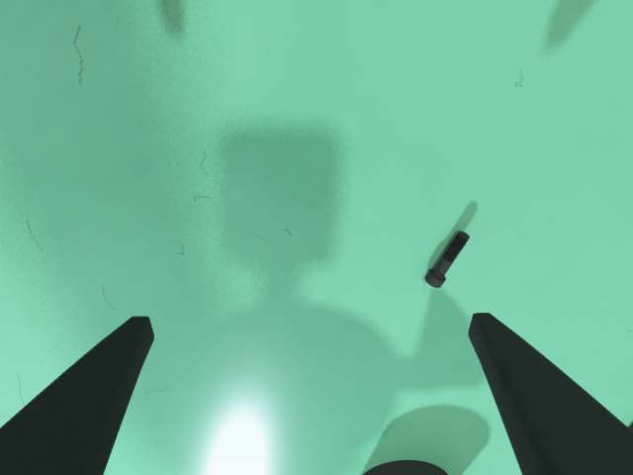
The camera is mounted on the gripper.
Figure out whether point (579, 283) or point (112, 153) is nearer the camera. point (112, 153)
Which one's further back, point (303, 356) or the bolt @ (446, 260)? point (303, 356)
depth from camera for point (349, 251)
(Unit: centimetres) roughly 15.0 cm
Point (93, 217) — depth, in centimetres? roughly 14.2 cm
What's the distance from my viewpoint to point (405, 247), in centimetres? roughly 14.9 cm
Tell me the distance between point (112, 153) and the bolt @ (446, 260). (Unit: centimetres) roughly 10.7 cm
